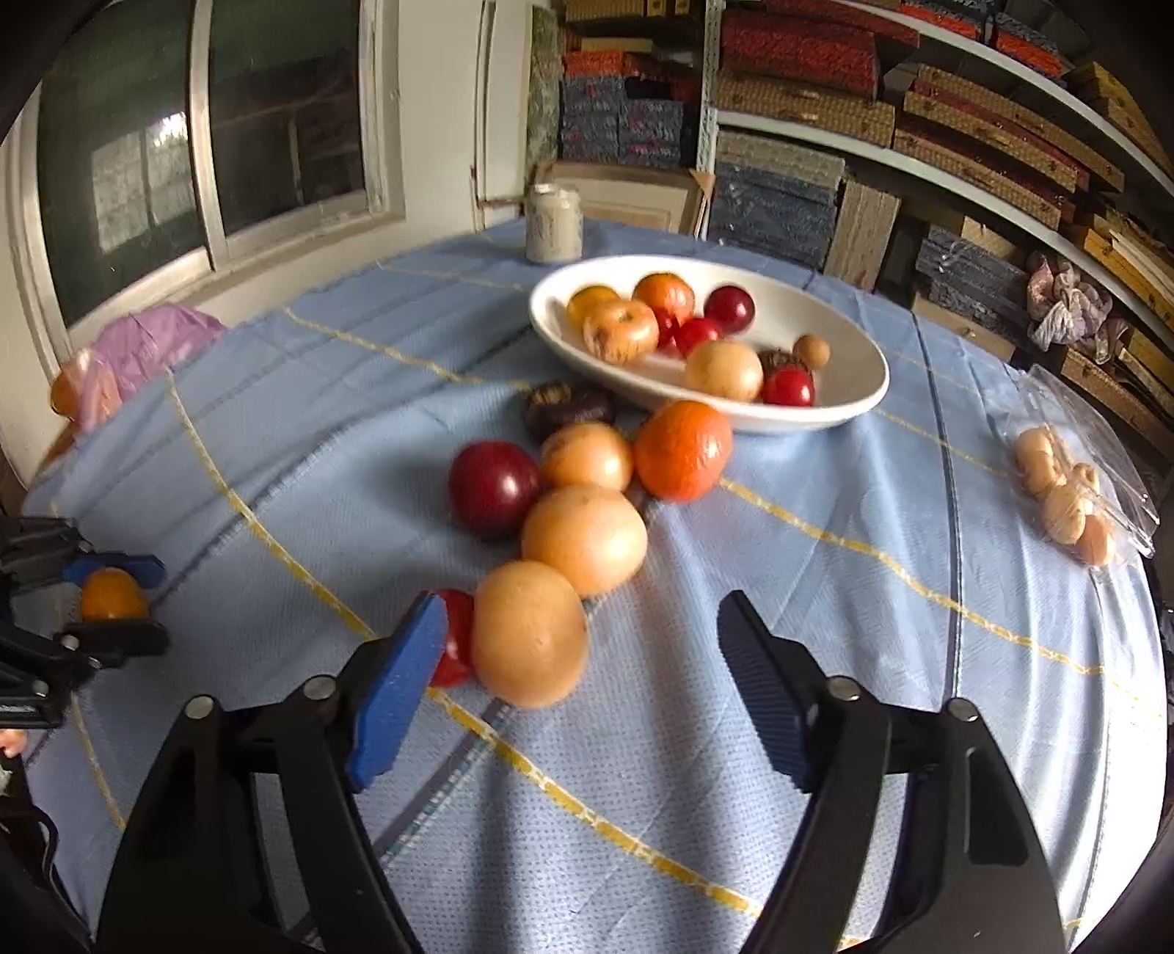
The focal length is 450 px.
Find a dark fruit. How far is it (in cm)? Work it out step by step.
Location: (495, 481)
Edge pixels: (465, 528), (516, 445)
Size in the image = √((516 − 465)² + (528 − 445)²) = 97 px
Physical size ≈ 3.9 cm
Distance from the camera = focal length × physical size / size in the image = 450 × 3.9 / 97 = 18.1 cm
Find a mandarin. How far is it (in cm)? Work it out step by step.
Location: (682, 445)
Edge pixels: (658, 496), (704, 403)
Size in the image = √((704 − 658)² + (496 − 403)²) = 104 px
Physical size ≈ 4.5 cm
Distance from the camera = focal length × physical size / size in the image = 450 × 4.5 / 104 = 19.5 cm
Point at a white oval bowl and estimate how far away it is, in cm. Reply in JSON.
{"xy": [853, 382], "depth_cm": 26.4}
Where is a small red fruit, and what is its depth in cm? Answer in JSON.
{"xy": [792, 385], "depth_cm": 22.0}
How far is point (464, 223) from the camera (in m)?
1.36
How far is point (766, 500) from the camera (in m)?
0.21
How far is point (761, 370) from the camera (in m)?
0.23
